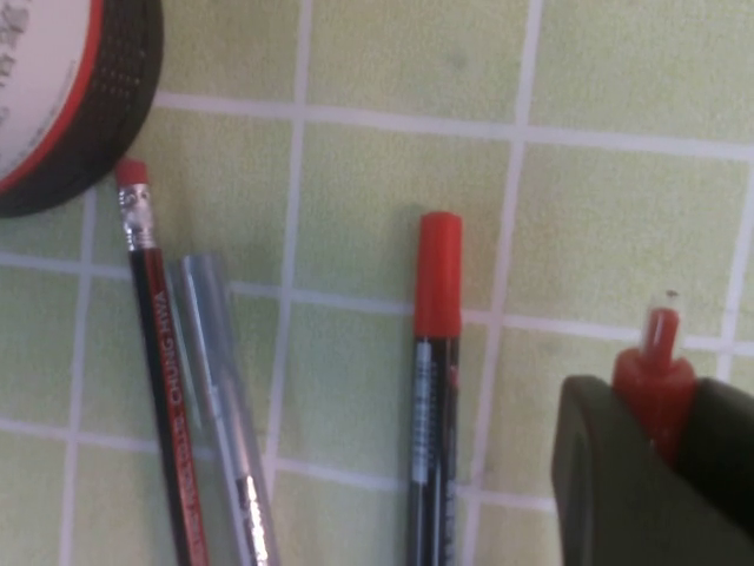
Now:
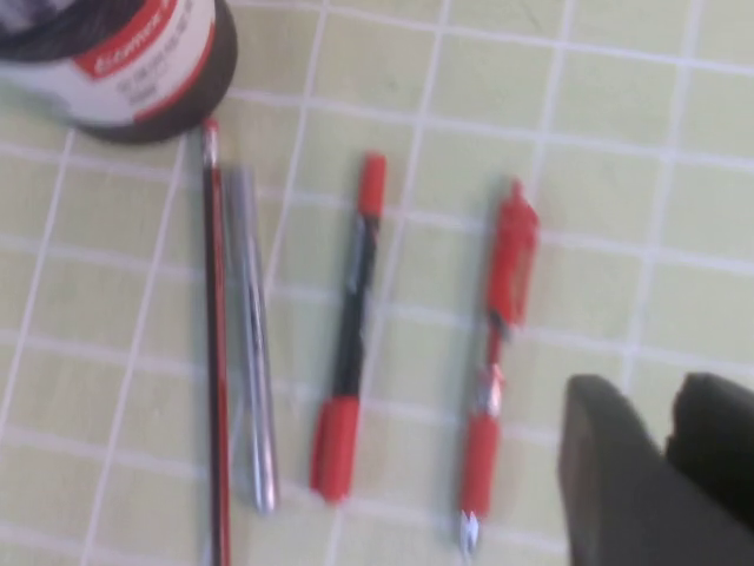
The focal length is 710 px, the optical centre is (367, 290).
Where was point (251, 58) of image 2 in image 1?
[190, 32]
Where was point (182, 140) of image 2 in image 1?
[88, 202]
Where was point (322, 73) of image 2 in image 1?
[328, 54]
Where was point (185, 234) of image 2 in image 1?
[116, 369]
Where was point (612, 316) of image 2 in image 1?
out of view
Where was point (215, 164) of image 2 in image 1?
[148, 246]
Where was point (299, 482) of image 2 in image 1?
out of view
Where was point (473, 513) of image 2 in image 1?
out of view
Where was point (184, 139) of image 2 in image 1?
[91, 200]
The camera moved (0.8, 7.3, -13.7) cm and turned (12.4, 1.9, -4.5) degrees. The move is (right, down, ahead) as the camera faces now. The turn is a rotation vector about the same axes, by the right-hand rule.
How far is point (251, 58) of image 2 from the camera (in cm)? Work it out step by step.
In image 1: (190, 32)
Lens distortion: small
With the camera's turn undone = (190, 32) rotated by (-12.4, -1.9, 4.5) degrees = (189, 181)
Shift in y = 181 - 58 = 123 px
Pixels from centre = 181 - 290 = -109 px
Depth = (focal length * move down - pixels from centre * move ahead) / shift = (710 * 7.3 - (-109) * (-13.7)) / 123 = (5183 - 1493.3) / 123 = 3689.7 / 123 = 30.0 cm
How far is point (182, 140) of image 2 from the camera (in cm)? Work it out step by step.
In image 1: (88, 202)
Lens distortion: small
With the camera's turn undone = (88, 202) rotated by (-12.4, -1.9, 4.5) degrees = (64, 333)
Shift in y = 333 - 140 = 193 px
Pixels from centre = 333 - 290 = 43 px
Depth = (focal length * move down - pixels from centre * move ahead) / shift = (710 * 7.3 - 43 * (-13.7)) / 193 = (5183 - (-589.1)) / 193 = 5772.1 / 193 = 29.9 cm
